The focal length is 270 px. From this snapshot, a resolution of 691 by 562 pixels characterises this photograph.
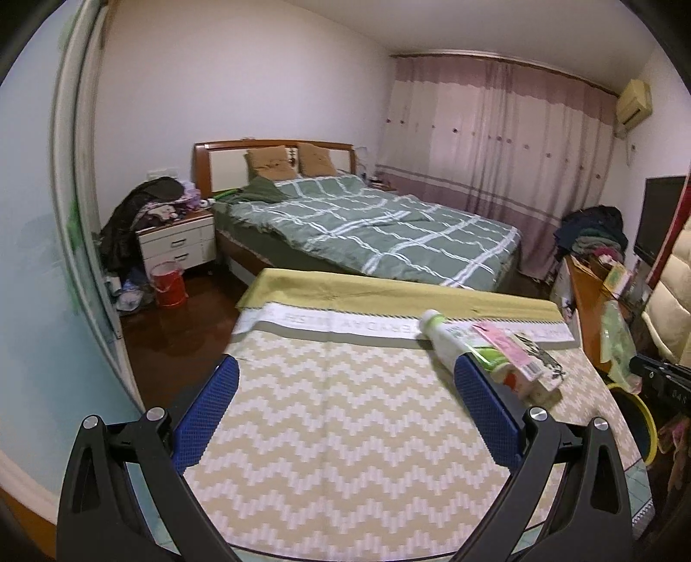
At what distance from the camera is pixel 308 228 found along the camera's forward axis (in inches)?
50.21

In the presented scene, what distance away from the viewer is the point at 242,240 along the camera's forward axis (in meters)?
1.546

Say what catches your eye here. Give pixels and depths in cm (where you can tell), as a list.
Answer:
- orange desk (592, 294)
- white nightstand (177, 242): 156.8 cm
- red bucket (169, 283): 143.4 cm
- pink packet (497, 342): 30.4 cm
- bag (618, 342)
- bed (367, 221): 145.3 cm

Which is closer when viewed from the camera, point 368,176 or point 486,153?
point 486,153

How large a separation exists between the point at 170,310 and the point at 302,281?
149.5cm

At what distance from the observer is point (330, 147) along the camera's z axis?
2683 millimetres

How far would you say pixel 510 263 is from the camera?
137.9 centimetres

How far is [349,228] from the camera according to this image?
1.332m

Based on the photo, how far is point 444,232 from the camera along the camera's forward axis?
58.83 inches

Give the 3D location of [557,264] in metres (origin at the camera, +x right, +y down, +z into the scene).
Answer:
(2.255, -0.222, 2.123)

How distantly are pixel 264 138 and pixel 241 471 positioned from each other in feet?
8.458

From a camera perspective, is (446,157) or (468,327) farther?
(446,157)

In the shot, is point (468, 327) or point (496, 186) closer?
point (468, 327)

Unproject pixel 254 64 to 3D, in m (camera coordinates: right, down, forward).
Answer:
(-0.802, -2.005, 1.687)

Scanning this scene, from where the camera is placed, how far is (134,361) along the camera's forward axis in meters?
1.071

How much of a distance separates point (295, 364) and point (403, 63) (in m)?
4.013

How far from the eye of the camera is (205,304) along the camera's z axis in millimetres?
1593

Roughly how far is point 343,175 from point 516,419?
277.3 centimetres
